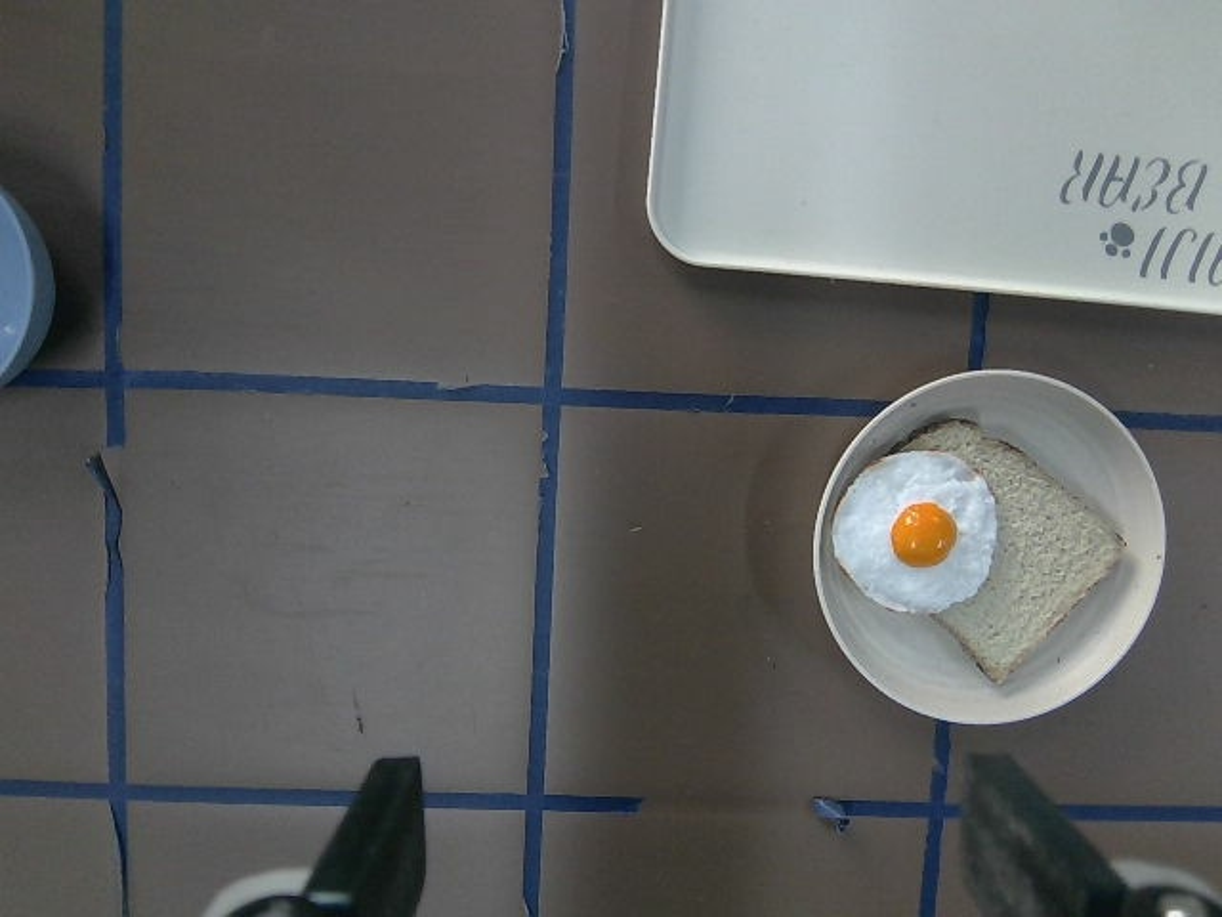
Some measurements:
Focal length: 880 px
<question>Suppose another picture is butted against this photo's right edge. Is the plate @ [1041, 415] nearer that shared border than the opposite edge?</question>
<answer>yes</answer>
<question>Was the camera aimed too far right to have the plate @ [1041, 415] centred?</question>
<answer>no</answer>
